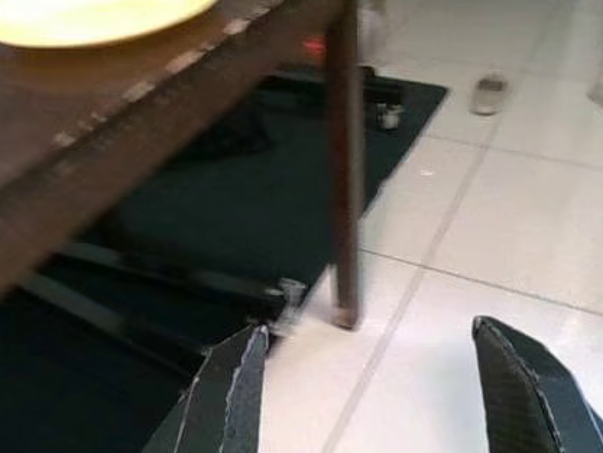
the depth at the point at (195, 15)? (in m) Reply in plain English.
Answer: From where the picture was taken, the point at (195, 15) is about 0.532 m away.
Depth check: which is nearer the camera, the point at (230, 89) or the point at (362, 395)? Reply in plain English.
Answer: Looking at the point at (230, 89) and the point at (362, 395), the camera sits closer to the point at (230, 89).
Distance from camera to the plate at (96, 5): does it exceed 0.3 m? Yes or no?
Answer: Yes.
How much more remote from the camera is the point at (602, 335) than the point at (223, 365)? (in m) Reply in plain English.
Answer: The offset in depth of the point at (602, 335) relative to the point at (223, 365) is 0.961 m.
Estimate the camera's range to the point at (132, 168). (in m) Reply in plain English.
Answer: The camera is separated from the point at (132, 168) by 0.443 m.
